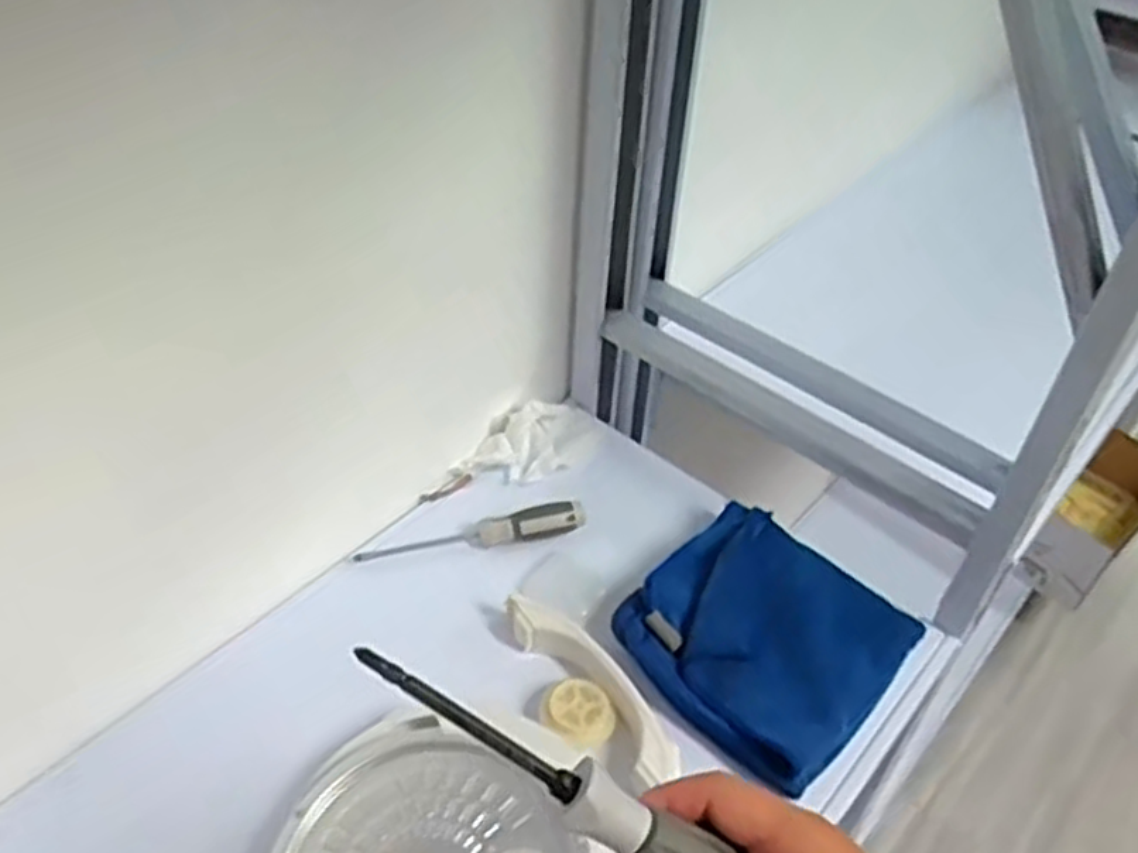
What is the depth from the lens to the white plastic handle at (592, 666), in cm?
66.9
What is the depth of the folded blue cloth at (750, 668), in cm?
70.1
